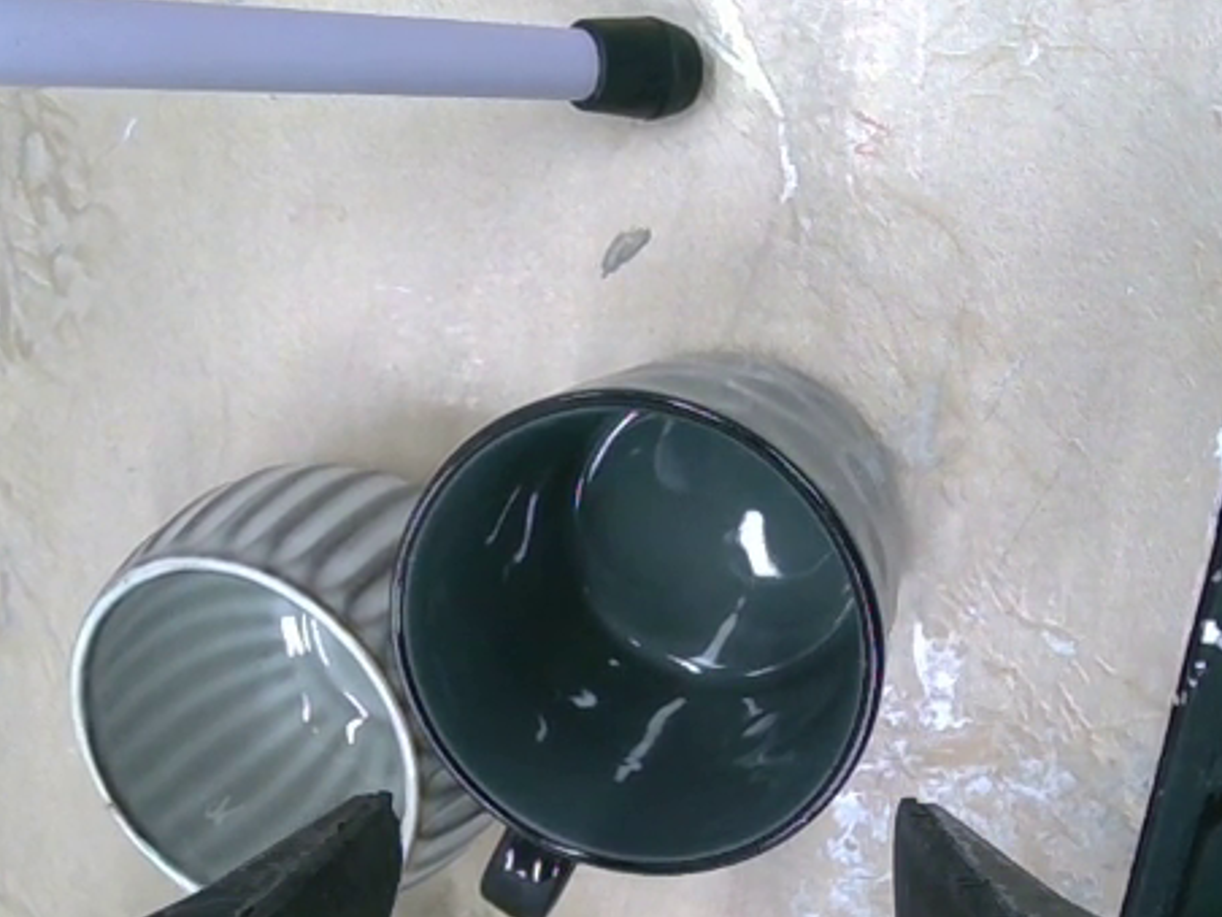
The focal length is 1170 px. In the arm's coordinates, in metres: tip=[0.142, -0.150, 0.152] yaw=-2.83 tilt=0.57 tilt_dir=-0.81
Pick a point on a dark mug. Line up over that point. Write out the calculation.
Dark mug: at (652, 539)
Where the gripper would land: (822, 550)
Gap right in the image ≈ -0.041 m
Gap up in the image ≈ 0.000 m
Image right, in the arm's axes = (cos(yaw), sin(yaw)) = (cos(-2.83), sin(-2.83)) = (-0.952, -0.307)
Image up, in the arm's axes = (-sin(yaw), cos(yaw)) = (0.307, -0.952)
Move = gap right · image right + gap up · image up = -0.041 · (-0.952, -0.307) + 0.000 · (0.307, -0.952) = (0.039, 0.013) m
New position = tip + move = (0.142, -0.150) + (0.039, 0.013) = (0.181, -0.137) m
Distance to move = √(0.039² + 0.013²) = 0.041 m
Lined up before moving (within 0.02 m)? 0.041 ≥ 0.02, so no
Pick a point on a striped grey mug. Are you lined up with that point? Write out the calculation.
Striped grey mug: at (231, 688)
Where the gripper would land: (822, 550)
Gap right in the image ≈ -0.145 m
Gap up in the image ≈ -0.040 m
Image right, in the arm's axes = (cos(yaw), sin(yaw)) = (cos(-2.83), sin(-2.83)) = (-0.952, -0.307)
Image up, in the arm's axes = (-sin(yaw), cos(yaw)) = (0.307, -0.952)
Move = gap right · image right + gap up · image up = -0.145 · (-0.952, -0.307) + (-0.040) · (0.307, -0.952) = (0.126, 0.083) m
New position = tip + move = (0.142, -0.150) + (0.126, 0.083) = (0.268, -0.067) m
Distance to move = √(0.126² + 0.083²) = 0.151 m
Lined up (within 0.02 m)? 0.151 ≥ 0.02, so no
